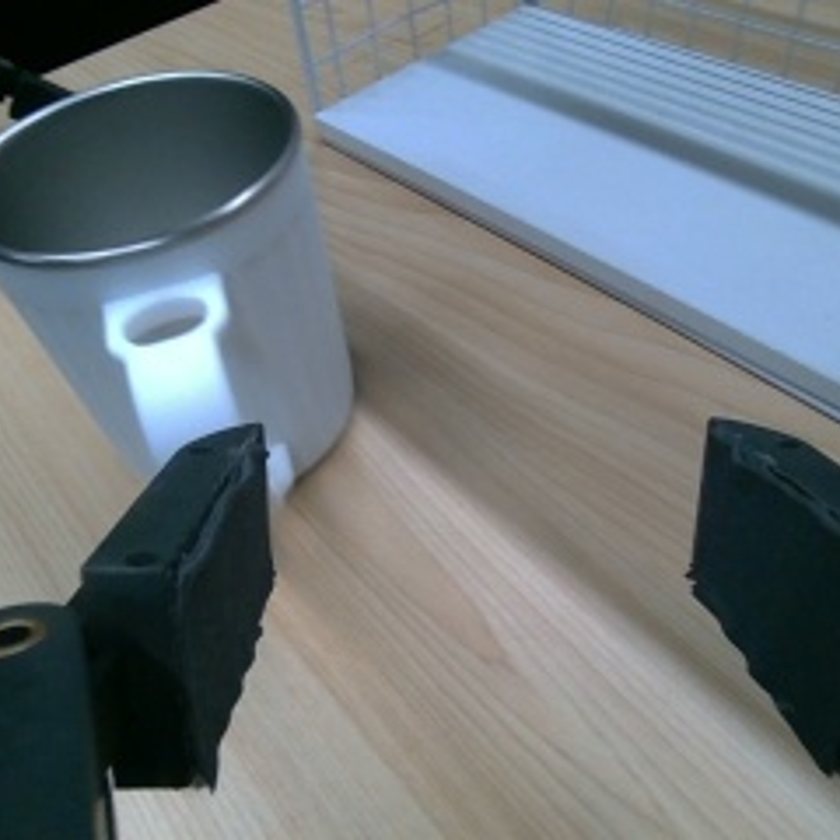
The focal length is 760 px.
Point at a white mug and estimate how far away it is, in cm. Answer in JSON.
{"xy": [190, 180], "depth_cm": 21.8}
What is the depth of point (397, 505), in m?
0.23
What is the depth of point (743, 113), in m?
0.33
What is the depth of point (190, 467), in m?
0.09
